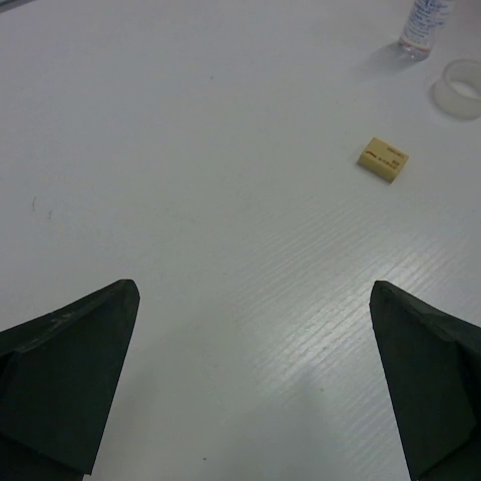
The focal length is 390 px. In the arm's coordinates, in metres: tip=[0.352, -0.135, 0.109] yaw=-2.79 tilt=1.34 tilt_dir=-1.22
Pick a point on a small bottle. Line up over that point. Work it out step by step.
Small bottle: at (430, 14)
Spot straight below the gripper: (255, 348)
Error right in the image ~ 0.143 m
Error up in the image ~ 0.264 m
Image right, in the arm's axes = (cos(yaw), sin(yaw)) = (cos(-2.79), sin(-2.79)) = (-0.939, -0.344)
Image up, in the arm's axes = (-sin(yaw), cos(yaw)) = (0.344, -0.939)
Move = error right * image right + error up * image up = 0.143 * (-0.939, -0.344) + 0.264 * (0.344, -0.939) = (-0.043, -0.297) m
New position = tip + move = (0.352, -0.135) + (-0.043, -0.297) = (0.309, -0.432) m
Length of the move = sqrt((-0.043)**2 + (-0.297)**2) = 0.300 m
Already lined up (within 0.02 m)? 0.300 >= 0.02, so no
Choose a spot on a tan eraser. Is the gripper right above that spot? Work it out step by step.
Tan eraser: at (386, 160)
Spot straight below the gripper: (255, 348)
Error right in the image ~ 0.099 m
Error up in the image ~ 0.138 m
Image right, in the arm's axes = (cos(yaw), sin(yaw)) = (cos(-2.79), sin(-2.79)) = (-0.939, -0.344)
Image up, in the arm's axes = (-sin(yaw), cos(yaw)) = (0.344, -0.939)
Move = error right * image right + error up * image up = 0.099 * (-0.939, -0.344) + 0.138 * (0.344, -0.939) = (-0.045, -0.164) m
New position = tip + move = (0.352, -0.135) + (-0.045, -0.164) = (0.307, -0.299) m
Length of the move = sqrt((-0.045)**2 + (-0.164)**2) = 0.170 m
Lined up (within 0.02 m)? 0.170 >= 0.02, so no
